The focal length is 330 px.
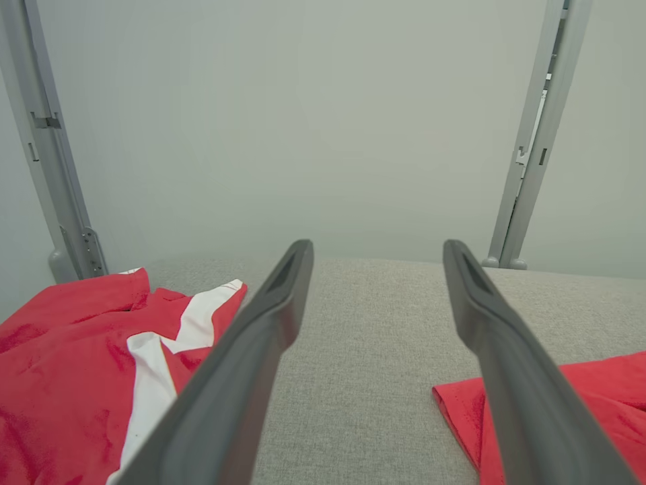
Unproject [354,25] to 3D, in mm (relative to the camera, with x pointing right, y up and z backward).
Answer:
(57, 399, -579)

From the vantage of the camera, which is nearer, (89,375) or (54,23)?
(89,375)

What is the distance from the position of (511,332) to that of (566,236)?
2.604 feet

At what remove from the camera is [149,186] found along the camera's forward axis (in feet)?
2.578

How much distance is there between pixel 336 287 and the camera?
0.395 m

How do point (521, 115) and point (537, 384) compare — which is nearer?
point (537, 384)

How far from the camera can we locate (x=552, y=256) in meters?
0.701

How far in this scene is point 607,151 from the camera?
23.03 inches

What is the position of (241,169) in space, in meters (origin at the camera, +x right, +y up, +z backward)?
(-0.177, 0.160, -0.734)

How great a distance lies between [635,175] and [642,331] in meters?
0.478

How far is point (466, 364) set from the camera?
0.918 feet

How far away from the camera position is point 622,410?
0.195 metres

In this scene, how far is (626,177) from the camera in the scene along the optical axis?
598 mm

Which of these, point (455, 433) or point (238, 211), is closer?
point (455, 433)

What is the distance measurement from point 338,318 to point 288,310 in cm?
26.7

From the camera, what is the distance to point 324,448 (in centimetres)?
22.5

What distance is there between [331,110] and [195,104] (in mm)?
279

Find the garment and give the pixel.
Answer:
(639,404)
